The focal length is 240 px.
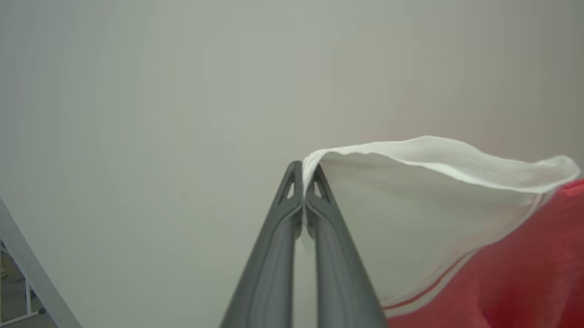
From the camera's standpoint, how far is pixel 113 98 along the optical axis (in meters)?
0.304

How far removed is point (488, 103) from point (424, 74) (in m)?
0.088

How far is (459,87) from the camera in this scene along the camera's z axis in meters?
0.263

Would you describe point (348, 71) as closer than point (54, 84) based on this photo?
Yes

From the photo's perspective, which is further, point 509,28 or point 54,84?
point 54,84

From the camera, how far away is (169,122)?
304 mm

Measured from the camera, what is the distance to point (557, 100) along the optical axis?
26.4 cm

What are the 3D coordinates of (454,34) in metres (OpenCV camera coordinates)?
(0.182, -0.145, 0.248)

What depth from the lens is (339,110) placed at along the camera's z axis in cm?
27.1

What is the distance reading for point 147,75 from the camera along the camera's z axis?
0.981ft

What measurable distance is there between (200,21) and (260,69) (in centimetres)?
10.3

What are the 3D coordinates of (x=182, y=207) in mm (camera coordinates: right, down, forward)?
(-157, 63, 343)

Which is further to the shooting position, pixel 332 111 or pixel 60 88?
pixel 60 88

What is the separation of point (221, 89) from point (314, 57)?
11.1 centimetres

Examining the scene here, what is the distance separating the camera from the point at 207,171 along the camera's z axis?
311 mm

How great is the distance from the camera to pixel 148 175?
0.332 m

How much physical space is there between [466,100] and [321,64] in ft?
0.581

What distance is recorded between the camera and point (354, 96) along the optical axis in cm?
26.7

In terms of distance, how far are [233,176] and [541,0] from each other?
0.418 metres

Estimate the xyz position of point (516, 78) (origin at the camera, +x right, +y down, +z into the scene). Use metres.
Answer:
(0.265, -0.100, 0.259)
